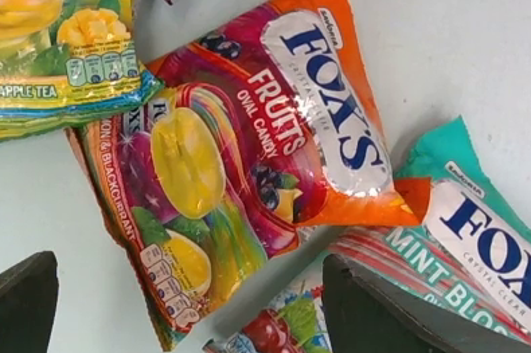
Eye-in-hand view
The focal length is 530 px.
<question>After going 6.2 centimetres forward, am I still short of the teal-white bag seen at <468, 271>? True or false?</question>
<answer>false</answer>
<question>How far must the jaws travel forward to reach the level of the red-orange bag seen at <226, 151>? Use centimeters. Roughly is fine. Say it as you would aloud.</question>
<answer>eight centimetres</answer>
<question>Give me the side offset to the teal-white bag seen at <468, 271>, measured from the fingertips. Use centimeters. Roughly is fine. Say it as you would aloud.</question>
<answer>right by twelve centimetres</answer>
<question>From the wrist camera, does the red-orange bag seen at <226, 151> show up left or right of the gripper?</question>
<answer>right</answer>
